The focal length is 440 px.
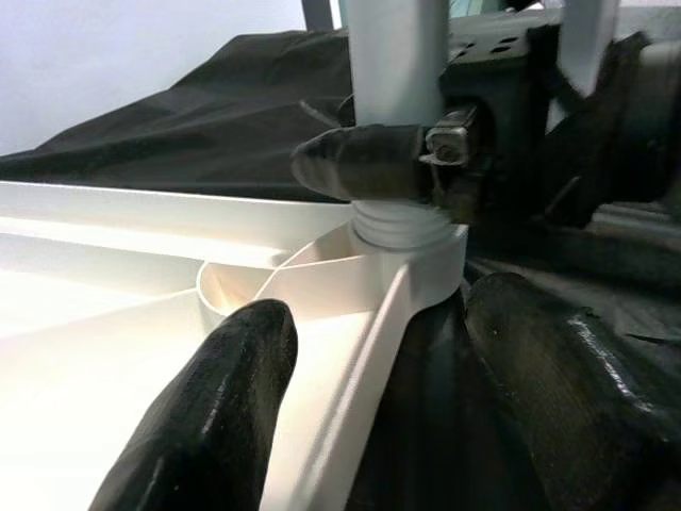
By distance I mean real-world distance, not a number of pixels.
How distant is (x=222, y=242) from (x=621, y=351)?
222 millimetres

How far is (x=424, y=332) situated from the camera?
192 mm

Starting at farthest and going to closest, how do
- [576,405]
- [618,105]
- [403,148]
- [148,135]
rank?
[148,135] → [403,148] → [618,105] → [576,405]

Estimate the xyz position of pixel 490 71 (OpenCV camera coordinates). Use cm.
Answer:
(4.5, -5.7, 13.1)

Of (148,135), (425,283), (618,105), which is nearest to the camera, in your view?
(618,105)

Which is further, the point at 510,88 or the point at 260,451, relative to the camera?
the point at 510,88

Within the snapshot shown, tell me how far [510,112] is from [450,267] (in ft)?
0.274

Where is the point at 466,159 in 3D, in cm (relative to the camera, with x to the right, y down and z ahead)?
(3.9, -3.1, 13.5)

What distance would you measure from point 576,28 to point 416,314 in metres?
0.128

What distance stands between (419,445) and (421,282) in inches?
2.77

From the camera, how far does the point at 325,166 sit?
0.170 metres

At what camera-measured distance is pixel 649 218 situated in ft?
0.741

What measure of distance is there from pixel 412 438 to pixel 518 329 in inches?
3.57

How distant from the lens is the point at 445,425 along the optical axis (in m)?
0.157

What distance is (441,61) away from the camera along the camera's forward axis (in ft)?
0.486

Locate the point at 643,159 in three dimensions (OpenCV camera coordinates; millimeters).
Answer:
(86, -28, 121)

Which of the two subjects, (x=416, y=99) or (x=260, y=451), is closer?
(x=260, y=451)

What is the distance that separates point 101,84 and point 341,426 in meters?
0.611

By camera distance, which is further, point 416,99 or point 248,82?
point 248,82

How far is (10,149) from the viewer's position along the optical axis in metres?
0.508

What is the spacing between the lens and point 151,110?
1.701ft

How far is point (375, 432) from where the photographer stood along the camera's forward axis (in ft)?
0.517

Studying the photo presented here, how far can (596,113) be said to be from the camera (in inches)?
4.60
